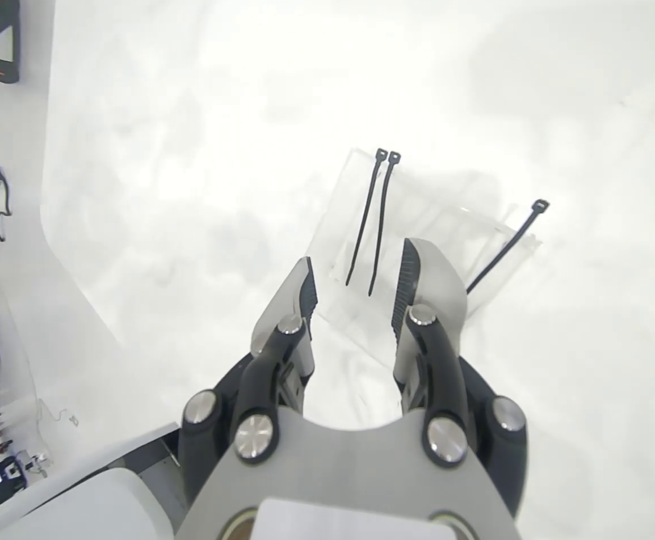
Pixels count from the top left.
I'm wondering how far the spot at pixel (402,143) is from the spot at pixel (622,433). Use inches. 7.7 inches
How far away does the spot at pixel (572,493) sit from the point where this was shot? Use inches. 5.4 inches
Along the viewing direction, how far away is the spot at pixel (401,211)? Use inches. 6.1 inches
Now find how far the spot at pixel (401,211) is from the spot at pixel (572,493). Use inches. 7.5 inches
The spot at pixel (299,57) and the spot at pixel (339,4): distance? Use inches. 1.5 inches
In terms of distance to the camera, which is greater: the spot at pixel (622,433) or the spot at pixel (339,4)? the spot at pixel (339,4)
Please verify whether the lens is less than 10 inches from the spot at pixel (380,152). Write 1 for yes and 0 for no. 1
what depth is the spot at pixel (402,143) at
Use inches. 5.8 inches
